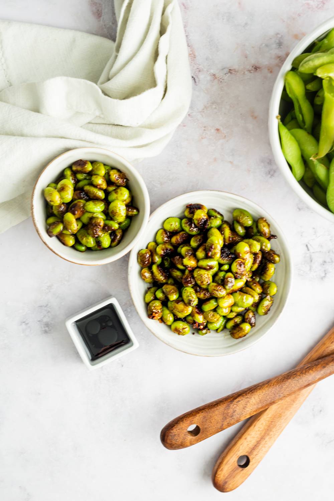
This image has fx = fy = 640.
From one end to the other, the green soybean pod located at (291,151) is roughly 4.8 cm.
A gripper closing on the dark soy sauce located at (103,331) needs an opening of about 3.3 cm.
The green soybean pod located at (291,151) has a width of 1.3 cm.
